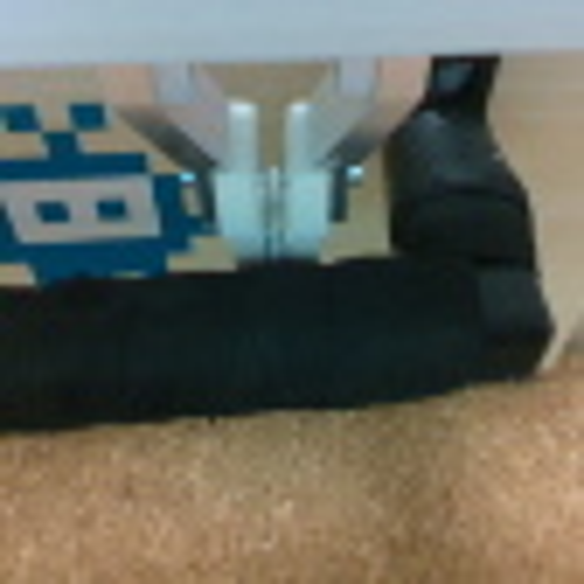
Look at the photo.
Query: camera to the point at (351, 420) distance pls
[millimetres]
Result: 298 millimetres
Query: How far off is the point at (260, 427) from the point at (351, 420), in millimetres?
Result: 37 millimetres
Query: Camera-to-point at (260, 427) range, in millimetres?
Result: 295 millimetres
